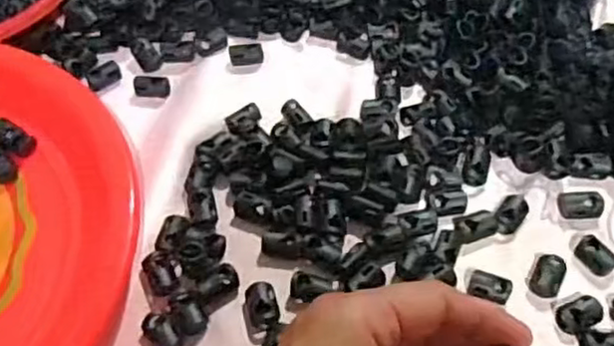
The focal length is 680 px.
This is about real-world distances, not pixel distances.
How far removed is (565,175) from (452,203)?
67mm

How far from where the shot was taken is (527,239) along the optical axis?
34.6 cm

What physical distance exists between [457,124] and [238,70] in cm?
13.2

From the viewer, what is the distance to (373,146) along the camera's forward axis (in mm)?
364

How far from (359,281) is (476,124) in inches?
4.58

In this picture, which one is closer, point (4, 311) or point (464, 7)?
point (4, 311)

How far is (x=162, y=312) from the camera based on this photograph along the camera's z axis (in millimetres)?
316

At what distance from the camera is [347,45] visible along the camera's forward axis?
419mm

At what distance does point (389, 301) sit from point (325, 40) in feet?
0.711

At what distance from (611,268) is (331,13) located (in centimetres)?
21.8

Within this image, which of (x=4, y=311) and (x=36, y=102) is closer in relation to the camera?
(x=4, y=311)

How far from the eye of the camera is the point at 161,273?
327mm

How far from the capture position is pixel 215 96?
395 mm

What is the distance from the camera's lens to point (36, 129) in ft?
1.218

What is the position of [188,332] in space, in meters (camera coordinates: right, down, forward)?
(-0.054, 0.073, 0.312)

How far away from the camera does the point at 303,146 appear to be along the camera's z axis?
0.368 metres

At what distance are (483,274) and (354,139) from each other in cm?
9.9

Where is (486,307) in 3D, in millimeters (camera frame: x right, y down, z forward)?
(72, 54, 269)

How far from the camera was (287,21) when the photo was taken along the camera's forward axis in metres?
0.419

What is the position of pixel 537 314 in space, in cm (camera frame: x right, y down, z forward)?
(11.1, 6.8, 32.3)

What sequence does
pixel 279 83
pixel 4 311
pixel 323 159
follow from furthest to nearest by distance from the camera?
pixel 279 83 → pixel 323 159 → pixel 4 311

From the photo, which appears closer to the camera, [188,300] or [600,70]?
[188,300]

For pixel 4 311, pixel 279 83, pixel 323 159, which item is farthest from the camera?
pixel 279 83
